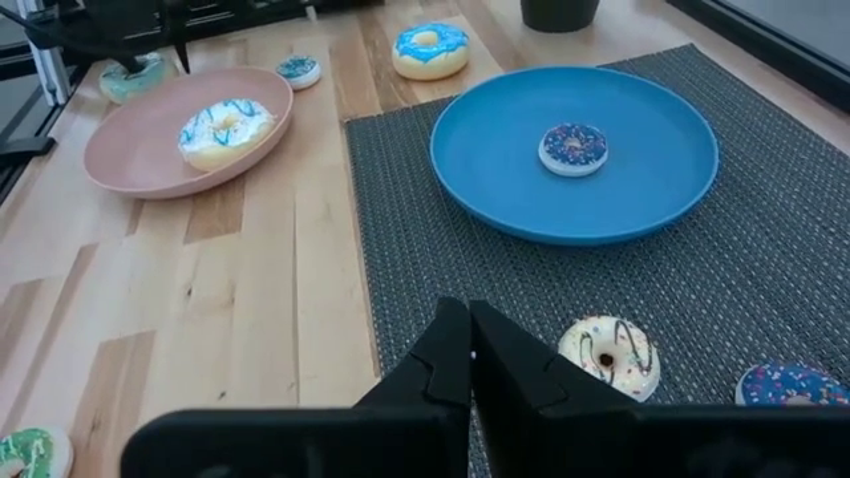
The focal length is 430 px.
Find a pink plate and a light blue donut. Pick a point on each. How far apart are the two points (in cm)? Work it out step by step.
Pink plate: at (134, 161), depth ≈ 39.8 cm
Light blue donut: at (453, 39), depth ≈ 43.7 cm
Gap across the image ≈ 32.5 cm
Depth gap = 43.7 - 39.8 = 3.9 cm
Distance = √(gap across the image² + depth gap²) = √(32.5² + 3.9²) = 32.7 cm
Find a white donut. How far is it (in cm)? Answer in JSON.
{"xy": [603, 344], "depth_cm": 22.4}
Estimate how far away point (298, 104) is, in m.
0.44
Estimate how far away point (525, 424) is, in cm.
6.4
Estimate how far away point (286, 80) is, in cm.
45.4
